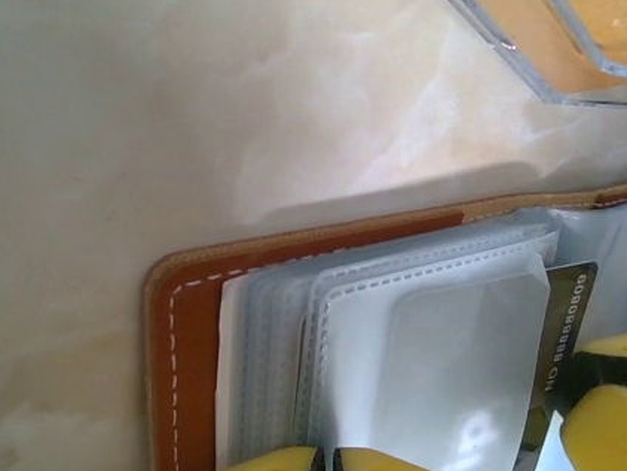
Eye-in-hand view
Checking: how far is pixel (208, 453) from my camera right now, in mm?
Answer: 85 mm
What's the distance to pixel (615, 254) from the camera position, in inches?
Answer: 5.4 in
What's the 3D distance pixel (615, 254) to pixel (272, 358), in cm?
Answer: 9.6 cm
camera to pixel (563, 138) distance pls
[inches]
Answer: 4.8 in
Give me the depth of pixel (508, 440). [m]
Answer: 0.130 m
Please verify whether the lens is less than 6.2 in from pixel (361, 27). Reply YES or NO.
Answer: YES
